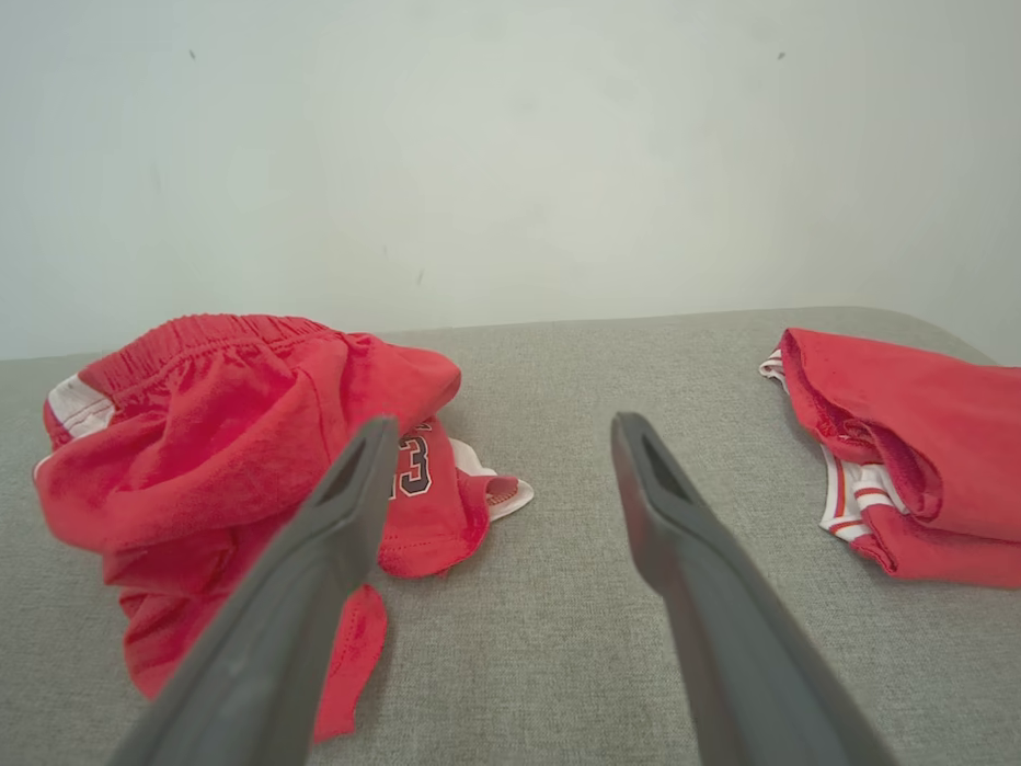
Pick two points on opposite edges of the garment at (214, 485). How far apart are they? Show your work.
Actual size ≈ 15.8 cm
Edges: (76, 546), (459, 380)
Size in the image = √((459 − 76)² + (546 − 380)²) = 417 px
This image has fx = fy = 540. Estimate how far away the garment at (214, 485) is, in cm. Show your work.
Distance from the camera = focal length × actual size / size in the image = 540 × 15.8 / 417 = 20.5 cm
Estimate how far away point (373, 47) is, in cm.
51.5
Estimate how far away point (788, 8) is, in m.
0.496
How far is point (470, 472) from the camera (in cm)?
27.9
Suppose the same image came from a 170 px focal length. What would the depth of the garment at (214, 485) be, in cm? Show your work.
Distance from the camera = focal length × actual size / size in the image = 170 × 15.8 / 417 = 6.4 cm
